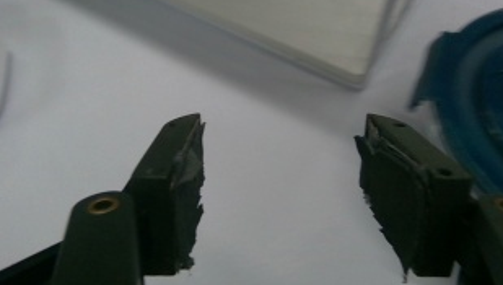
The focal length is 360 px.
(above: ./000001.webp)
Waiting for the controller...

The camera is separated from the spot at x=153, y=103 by 0.269 m.
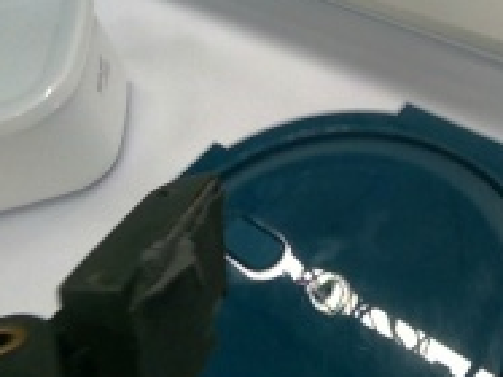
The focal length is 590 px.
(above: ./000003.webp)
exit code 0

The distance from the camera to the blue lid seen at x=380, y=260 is 0.169 m.
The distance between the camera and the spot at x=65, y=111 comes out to 0.297 m.
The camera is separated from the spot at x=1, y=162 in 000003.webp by 0.305 m.
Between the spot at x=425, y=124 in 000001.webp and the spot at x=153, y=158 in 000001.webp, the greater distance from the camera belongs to the spot at x=425, y=124 in 000001.webp.
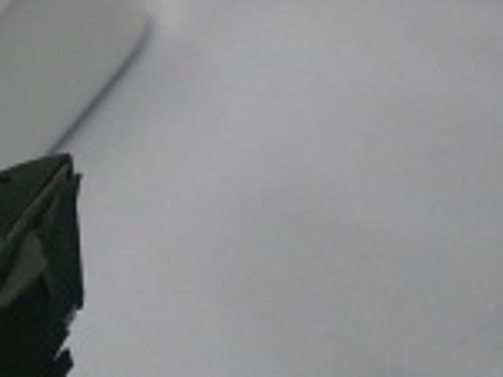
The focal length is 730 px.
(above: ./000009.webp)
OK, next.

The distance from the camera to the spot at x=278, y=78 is 0.232 m.
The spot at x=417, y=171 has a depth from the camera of 0.197 m.
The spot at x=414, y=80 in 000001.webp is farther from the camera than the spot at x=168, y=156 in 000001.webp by 0.182 m.
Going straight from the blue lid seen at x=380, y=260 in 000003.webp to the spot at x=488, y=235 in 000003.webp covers 0.032 m.
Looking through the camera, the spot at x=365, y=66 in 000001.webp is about 0.253 m away.
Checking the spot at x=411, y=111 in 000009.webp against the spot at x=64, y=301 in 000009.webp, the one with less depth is the spot at x=64, y=301 in 000009.webp.
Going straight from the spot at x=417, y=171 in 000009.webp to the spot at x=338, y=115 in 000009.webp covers 0.033 m.
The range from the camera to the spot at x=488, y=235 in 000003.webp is 0.161 m.
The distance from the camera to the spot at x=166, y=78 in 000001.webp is 0.280 m.
